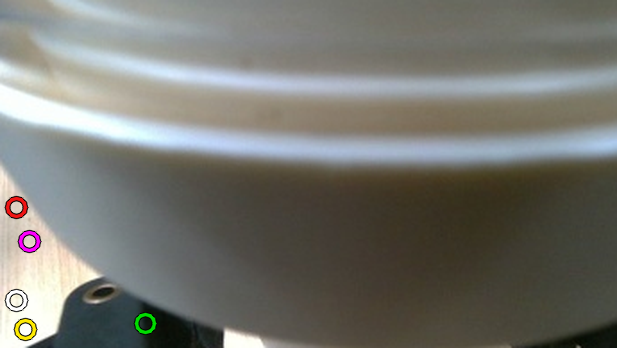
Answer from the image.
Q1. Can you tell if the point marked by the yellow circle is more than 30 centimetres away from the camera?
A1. no

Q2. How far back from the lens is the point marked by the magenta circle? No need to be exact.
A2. approx. 27 centimetres

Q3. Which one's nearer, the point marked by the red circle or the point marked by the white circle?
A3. the point marked by the white circle

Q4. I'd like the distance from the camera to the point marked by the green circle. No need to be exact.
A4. approx. 6 centimetres

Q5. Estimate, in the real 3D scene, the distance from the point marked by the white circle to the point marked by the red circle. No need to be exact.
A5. approx. 10 centimetres

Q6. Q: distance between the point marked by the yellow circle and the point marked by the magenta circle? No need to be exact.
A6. approx. 8 centimetres

